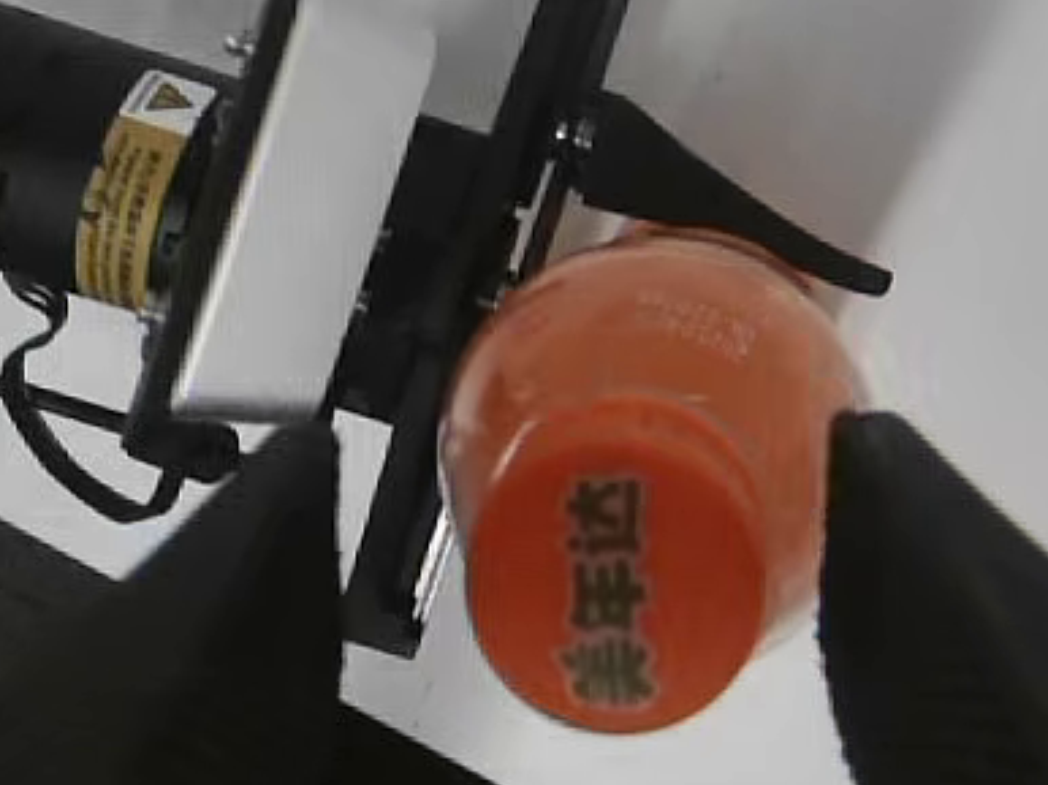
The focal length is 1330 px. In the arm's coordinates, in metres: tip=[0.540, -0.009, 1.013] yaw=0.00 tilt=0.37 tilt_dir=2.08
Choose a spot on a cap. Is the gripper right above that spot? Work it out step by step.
Cap: pixel (612, 571)
Spot straight below the gripper: (585, 520)
Error right in the image ≈ 0.002 m
Error up in the image ≈ -0.004 m
Image right, in the arm's axes = (cos(yaw), sin(yaw)) = (cos(0.00), sin(0.00)) = (1.000, 0.000)
Image up, in the arm's axes = (-sin(yaw), cos(yaw)) = (0.000, 1.000)
Move = error right · image right + error up · image up = 0.002 · (1.000, 0.000) + (-0.004) · (0.000, 1.000) = (0.002, -0.004) m
Target = tip + move = (0.540, -0.009) + (0.002, -0.004) = (0.542, -0.013) m
Length of the move = √(0.002² + (-0.004)²) = 0.004 m
Lined up (within 0.02 m)? 0.004 < 0.02, so yes
